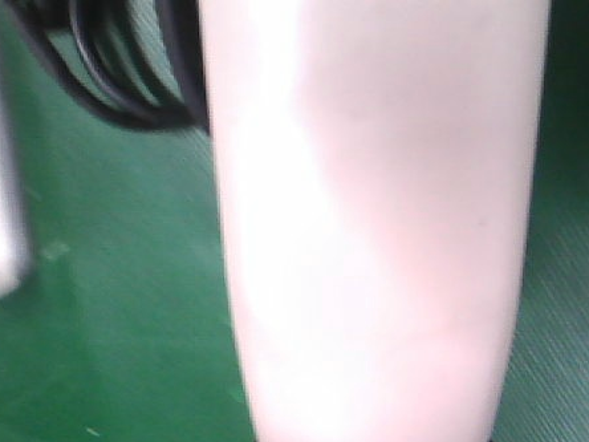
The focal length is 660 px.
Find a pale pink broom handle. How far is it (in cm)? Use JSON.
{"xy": [365, 266], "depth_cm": 7.9}
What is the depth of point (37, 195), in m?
0.163
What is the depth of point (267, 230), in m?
0.081
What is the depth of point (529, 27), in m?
0.077
